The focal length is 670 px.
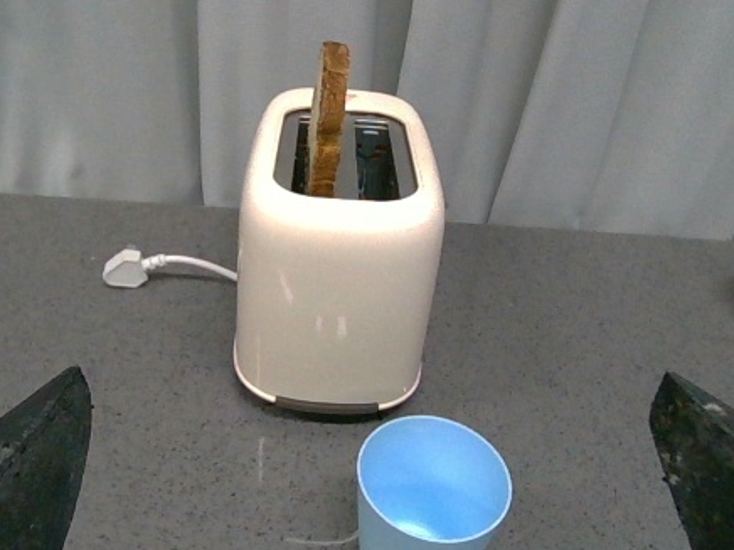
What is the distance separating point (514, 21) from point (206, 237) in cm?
35.5

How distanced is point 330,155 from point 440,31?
0.926ft

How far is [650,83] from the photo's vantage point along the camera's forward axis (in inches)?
26.04

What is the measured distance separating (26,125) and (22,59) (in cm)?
7.1

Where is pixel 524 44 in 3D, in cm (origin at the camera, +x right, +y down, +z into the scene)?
(14.5, -21.5, 63.9)

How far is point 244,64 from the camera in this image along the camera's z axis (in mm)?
638

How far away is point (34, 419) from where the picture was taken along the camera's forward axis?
3.16 inches

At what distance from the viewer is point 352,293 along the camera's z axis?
1.362ft

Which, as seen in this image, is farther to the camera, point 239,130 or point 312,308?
point 239,130

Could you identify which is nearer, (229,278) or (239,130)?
(229,278)

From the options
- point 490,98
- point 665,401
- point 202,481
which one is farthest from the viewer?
point 490,98

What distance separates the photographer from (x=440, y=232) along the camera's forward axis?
42.5 cm

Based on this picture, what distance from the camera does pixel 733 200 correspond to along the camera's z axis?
0.729 metres

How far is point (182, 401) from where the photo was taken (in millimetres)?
474

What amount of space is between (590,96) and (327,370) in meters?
0.387

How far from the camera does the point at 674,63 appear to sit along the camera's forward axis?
649 mm

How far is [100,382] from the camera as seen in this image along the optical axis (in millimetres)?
481

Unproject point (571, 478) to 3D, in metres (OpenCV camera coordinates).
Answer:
(0.135, 0.135, 0.461)

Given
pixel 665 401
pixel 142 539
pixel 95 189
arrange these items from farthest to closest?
1. pixel 95 189
2. pixel 142 539
3. pixel 665 401

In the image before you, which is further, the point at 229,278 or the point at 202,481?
the point at 229,278

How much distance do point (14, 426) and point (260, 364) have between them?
1.231ft

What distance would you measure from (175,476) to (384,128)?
28.9 cm

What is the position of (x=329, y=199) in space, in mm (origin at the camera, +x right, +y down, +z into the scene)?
(-23, -45, 401)
